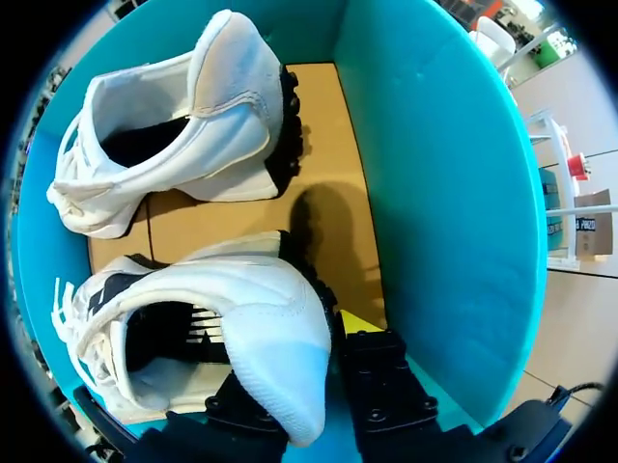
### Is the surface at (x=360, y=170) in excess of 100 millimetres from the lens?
Yes.

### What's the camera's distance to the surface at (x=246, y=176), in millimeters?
124

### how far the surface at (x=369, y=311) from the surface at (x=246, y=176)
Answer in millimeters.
146

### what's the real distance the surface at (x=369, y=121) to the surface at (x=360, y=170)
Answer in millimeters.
45

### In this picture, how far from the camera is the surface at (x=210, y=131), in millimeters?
65

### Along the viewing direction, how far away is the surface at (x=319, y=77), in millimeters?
157

